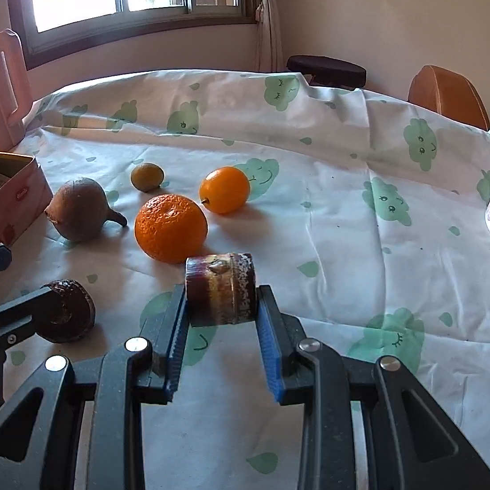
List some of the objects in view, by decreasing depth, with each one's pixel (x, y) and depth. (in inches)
1. black stool: [325, 71], 60.9 in
2. brown round fruit: [145, 177], 9.0 in
3. small orange fruit: [225, 190], 7.7 in
4. small orange fruit: [169, 228], 6.2 in

